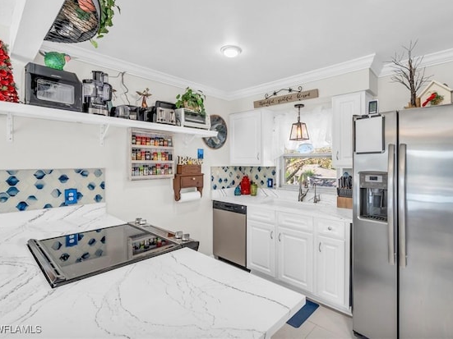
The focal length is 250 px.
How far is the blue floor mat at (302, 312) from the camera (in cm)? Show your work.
Endpoints: (313, 302), (292, 326)
Real size ≈ 30.3 cm
Size in pixels = √((313 − 292)² + (326 − 302)²) = 32 px
Depth = focal length × real size ÷ size in pixels = 250 × 30.3 ÷ 32 = 236.7 cm
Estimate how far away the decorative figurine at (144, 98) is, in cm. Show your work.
Endpoints: (140, 90), (146, 107)
Real size ≈ 19.0 cm
Size in pixels = √((146 − 140)² + (107 − 90)²) = 18 px
Depth = focal length × real size ÷ size in pixels = 250 × 19.0 ÷ 18 = 263.9 cm
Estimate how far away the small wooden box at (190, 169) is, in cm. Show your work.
Endpoints: (176, 169), (201, 169)
Real size ≈ 30.1 cm
Size in pixels = 201 − 176 = 25 px
Depth = focal length × real size ÷ size in pixels = 250 × 30.1 ÷ 25 = 301.0 cm
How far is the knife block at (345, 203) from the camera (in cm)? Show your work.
Endpoints: (336, 202), (352, 202)
Real size ≈ 16.6 cm
Size in pixels = 352 − 336 = 16 px
Depth = focal length × real size ÷ size in pixels = 250 × 16.6 ÷ 16 = 259.4 cm
